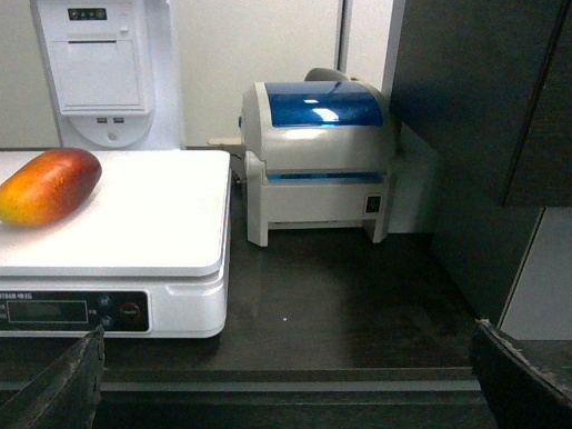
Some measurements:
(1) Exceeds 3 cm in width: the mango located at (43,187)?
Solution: Yes.
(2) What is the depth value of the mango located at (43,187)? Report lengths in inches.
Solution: 15.5 in.
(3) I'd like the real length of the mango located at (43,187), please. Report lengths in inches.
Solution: 4.3 in.
